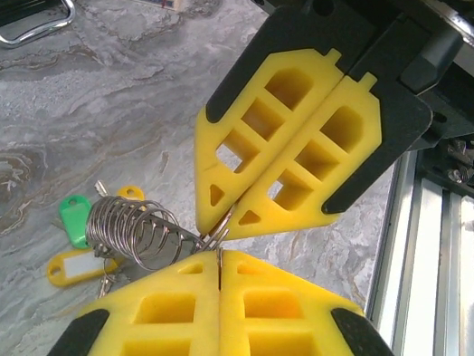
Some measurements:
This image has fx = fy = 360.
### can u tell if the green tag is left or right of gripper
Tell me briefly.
The green tag lies to the gripper's left.

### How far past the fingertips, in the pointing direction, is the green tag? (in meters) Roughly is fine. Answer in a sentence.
Ignoring sideways offset, the green tag is ahead of the fingertips along the tool axis by 0.13 meters.

